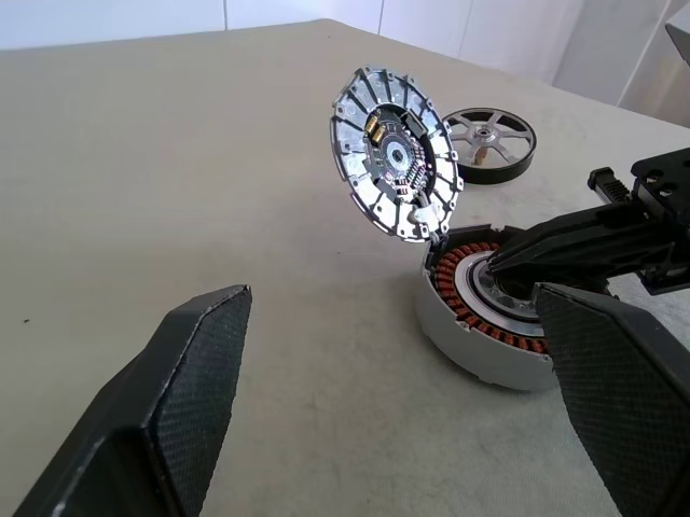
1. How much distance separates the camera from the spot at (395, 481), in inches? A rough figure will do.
6 inches
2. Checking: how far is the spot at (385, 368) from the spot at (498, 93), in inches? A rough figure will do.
17 inches
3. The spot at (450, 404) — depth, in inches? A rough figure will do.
7 inches
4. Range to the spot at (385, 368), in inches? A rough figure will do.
7 inches
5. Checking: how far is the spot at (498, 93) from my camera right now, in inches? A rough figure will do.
20 inches
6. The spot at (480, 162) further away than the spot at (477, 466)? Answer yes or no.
yes
